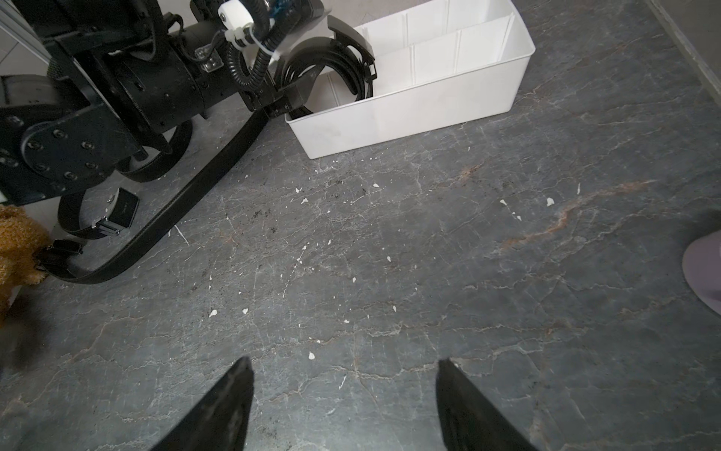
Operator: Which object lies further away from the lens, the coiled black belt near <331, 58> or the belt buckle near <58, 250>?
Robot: It would be the belt buckle.
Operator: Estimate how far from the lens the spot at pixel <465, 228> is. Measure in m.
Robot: The camera is 0.310 m from the spot at pixel <465, 228>.
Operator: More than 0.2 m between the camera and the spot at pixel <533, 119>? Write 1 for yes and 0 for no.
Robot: 1
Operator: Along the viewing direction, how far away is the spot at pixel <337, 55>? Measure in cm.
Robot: The spot at pixel <337, 55> sits about 29.7 cm away.
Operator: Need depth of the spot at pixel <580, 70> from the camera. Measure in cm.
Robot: Estimated at 35.4 cm.
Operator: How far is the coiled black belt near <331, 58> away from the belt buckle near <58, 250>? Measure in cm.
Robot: Estimated: 59.4 cm.
